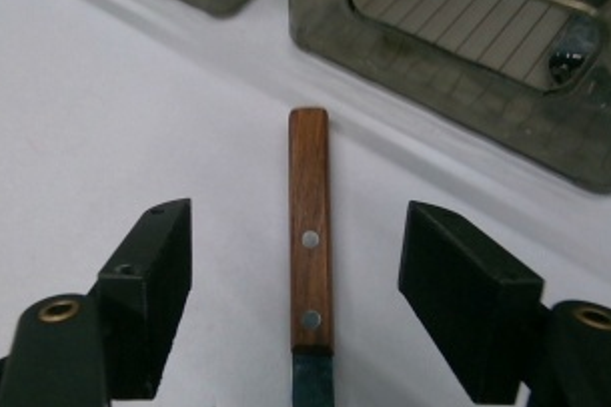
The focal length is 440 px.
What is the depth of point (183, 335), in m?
0.147
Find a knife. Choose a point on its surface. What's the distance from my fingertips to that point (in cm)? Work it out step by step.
Where the fingertips would meet: pixel (288, 232), depth ≈ 11.2 cm
Knife: pixel (311, 325), depth ≈ 13.6 cm
Ahead = object depth - fingertip depth = 13.6 - 11.2 = 2.4 cm
Right of the fingertips ≈ 0.9 cm
Down from the fingertips ≈ 3.1 cm
Straight-line distance = √(ahead² + right² + down²) = √(2.4² + 0.9² + 3.1²) = 4.0 cm
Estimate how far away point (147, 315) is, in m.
0.068
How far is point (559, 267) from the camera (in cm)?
14.4
